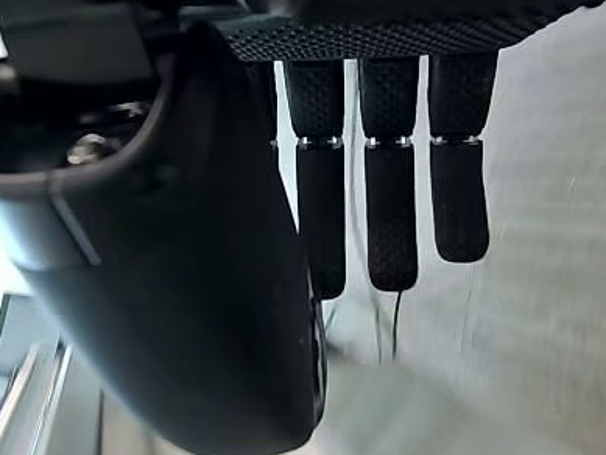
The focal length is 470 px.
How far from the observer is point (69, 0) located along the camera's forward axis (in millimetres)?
51

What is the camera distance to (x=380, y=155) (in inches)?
5.98

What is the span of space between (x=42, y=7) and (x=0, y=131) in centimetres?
1.4

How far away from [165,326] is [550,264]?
0.753 meters

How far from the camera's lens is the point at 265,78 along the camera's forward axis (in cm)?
10.0

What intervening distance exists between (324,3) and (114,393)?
6.3 centimetres

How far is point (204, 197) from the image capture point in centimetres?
5.6

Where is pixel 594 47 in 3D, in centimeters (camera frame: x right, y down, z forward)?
(45.4, -27.9, 67.7)

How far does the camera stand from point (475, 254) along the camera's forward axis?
13.6 cm

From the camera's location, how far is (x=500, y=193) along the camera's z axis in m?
0.818

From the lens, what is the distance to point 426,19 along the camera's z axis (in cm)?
6.7

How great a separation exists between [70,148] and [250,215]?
22mm

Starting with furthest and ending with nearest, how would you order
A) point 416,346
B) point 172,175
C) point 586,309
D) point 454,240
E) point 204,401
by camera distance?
point 416,346 → point 586,309 → point 454,240 → point 204,401 → point 172,175

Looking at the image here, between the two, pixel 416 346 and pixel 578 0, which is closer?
pixel 578 0

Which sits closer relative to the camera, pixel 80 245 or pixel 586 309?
pixel 80 245

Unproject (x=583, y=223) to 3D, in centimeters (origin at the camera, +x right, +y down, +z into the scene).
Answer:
(41.2, -0.4, 65.4)

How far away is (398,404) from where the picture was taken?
39.65 inches

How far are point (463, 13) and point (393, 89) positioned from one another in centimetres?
5.7

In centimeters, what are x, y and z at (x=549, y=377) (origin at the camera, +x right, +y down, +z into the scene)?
(36.3, 22.3, 67.4)

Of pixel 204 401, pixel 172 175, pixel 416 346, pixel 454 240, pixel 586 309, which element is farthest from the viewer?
pixel 416 346

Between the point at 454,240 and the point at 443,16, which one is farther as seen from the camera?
the point at 454,240

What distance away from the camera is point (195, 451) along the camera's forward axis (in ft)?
0.269

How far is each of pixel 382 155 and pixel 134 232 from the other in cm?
11.0
